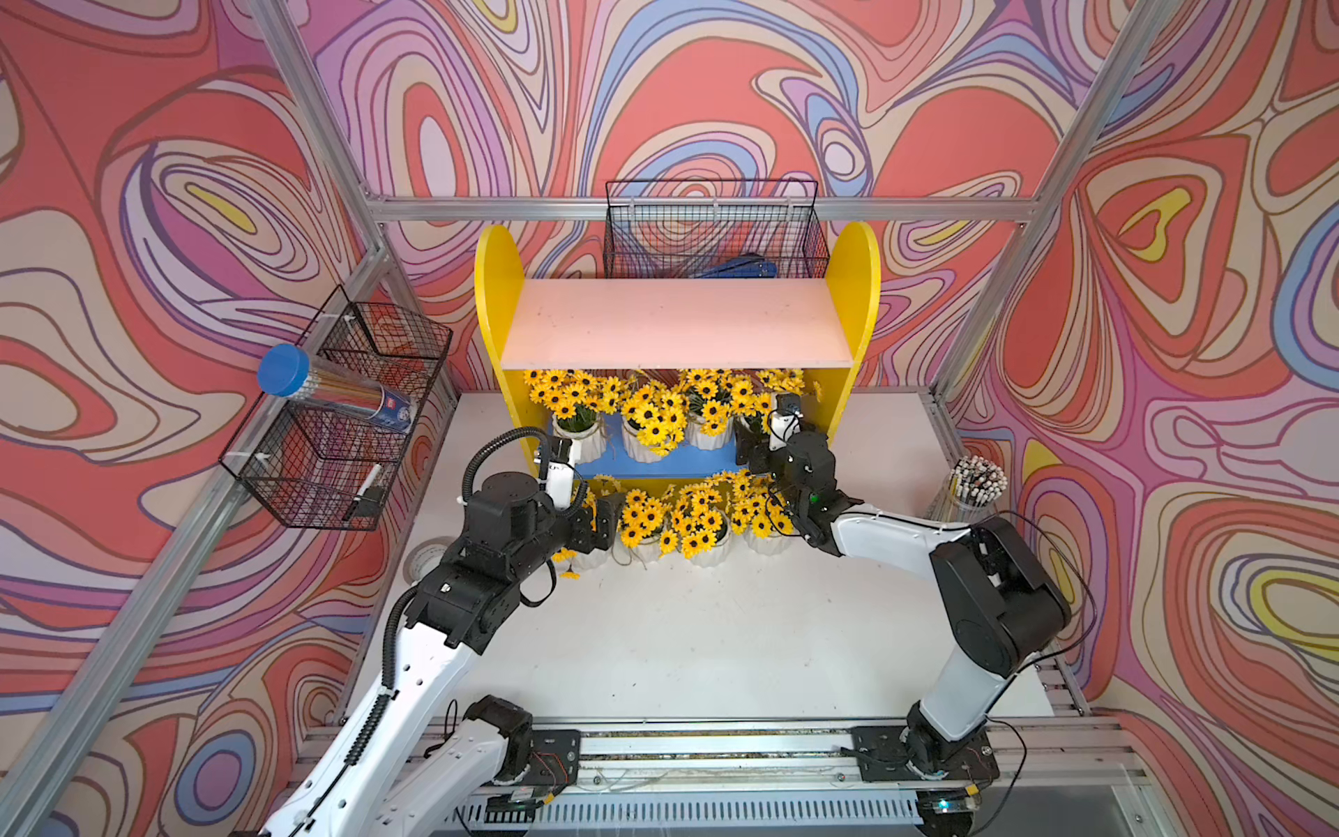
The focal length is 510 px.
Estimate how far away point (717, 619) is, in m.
0.888
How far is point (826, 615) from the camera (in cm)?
89.4
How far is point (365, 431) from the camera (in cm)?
72.4
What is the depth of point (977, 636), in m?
0.491
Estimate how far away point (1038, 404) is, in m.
0.935
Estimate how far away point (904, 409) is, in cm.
122.7
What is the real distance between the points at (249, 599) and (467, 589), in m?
0.414
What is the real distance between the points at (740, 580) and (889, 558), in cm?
36.7
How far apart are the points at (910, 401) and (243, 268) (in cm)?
127.1
